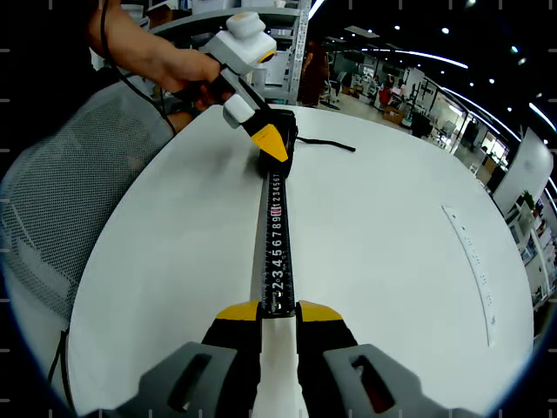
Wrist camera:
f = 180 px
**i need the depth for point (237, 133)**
About 347 mm.

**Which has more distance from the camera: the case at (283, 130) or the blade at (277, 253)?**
The case.

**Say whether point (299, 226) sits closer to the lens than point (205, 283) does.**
Nope.

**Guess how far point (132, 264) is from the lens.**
About 141 mm.

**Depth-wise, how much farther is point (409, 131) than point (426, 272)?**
About 3019 mm.

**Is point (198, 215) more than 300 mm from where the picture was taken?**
Nope.

